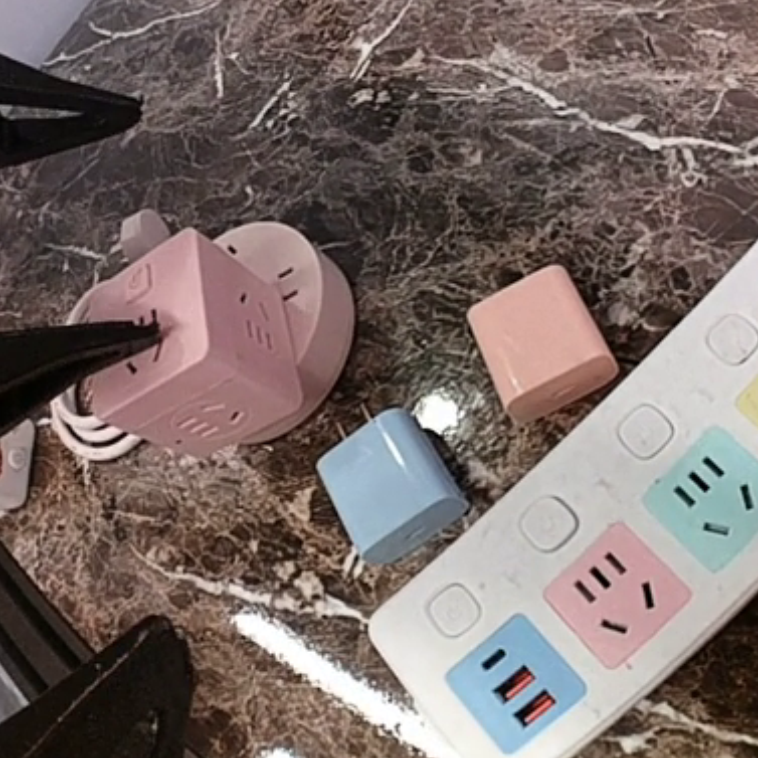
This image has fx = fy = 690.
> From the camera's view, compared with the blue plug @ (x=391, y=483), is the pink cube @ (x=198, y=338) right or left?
left
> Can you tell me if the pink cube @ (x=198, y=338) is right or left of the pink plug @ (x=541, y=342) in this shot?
left
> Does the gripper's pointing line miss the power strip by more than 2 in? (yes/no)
yes
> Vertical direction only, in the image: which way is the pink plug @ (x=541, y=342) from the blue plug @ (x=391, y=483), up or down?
up
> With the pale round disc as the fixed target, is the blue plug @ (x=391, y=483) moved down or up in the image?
up
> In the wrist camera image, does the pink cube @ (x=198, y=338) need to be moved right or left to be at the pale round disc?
right
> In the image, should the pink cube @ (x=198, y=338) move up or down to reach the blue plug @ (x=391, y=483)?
down
